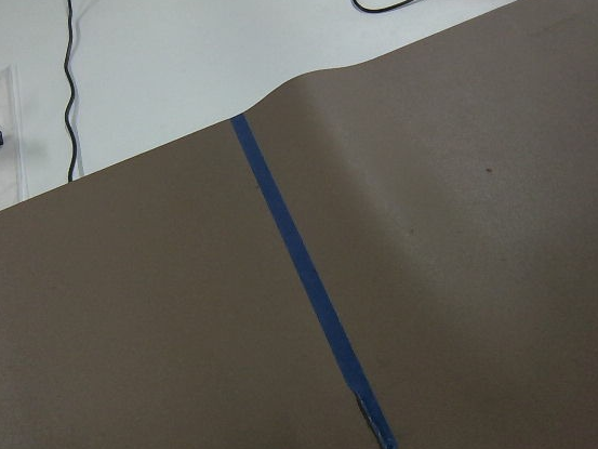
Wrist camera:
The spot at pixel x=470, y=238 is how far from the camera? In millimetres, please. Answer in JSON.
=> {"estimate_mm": 277}
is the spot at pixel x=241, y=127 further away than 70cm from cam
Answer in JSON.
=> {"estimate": false}
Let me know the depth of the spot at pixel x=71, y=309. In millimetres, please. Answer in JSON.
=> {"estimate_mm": 295}
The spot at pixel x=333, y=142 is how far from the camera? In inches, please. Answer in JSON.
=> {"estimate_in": 12.7}
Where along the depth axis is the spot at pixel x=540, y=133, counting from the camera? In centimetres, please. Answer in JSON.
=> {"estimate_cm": 30.5}
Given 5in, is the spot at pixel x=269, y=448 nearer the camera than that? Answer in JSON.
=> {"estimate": false}
